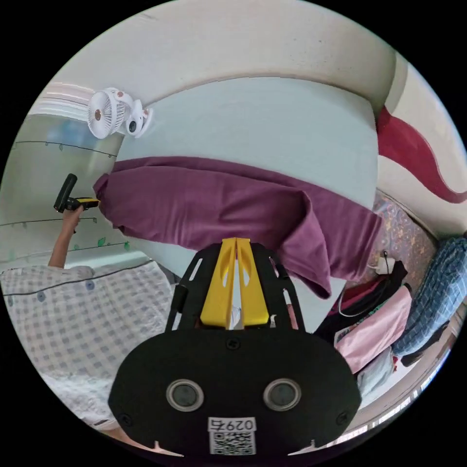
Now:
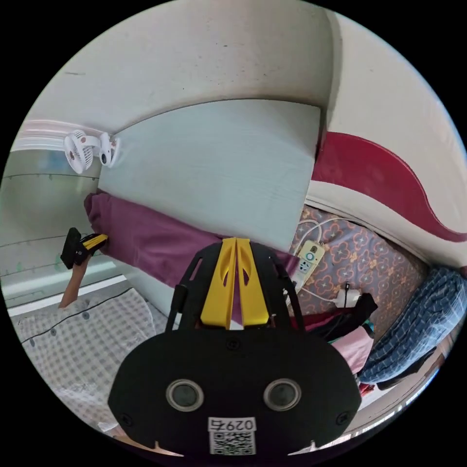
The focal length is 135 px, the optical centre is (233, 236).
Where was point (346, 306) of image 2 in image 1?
[387, 271]
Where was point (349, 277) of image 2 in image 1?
[385, 245]
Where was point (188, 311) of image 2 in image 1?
on the gripper
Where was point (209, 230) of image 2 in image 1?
[309, 181]
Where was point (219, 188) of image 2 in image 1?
[314, 144]
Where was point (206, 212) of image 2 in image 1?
[303, 164]
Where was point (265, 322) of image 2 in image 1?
on the gripper
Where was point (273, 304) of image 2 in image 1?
on the gripper
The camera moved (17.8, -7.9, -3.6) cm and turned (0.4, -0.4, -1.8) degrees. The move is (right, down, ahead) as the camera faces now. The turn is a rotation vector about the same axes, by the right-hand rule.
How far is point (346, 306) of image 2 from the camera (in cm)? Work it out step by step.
In image 1: (387, 271)
Lens distortion: too large to triangulate
Depth by eye ~ 31.0 cm
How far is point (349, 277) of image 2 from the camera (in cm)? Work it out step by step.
In image 1: (385, 245)
Lens distortion: too large to triangulate
Depth by eye ~ 32.1 cm
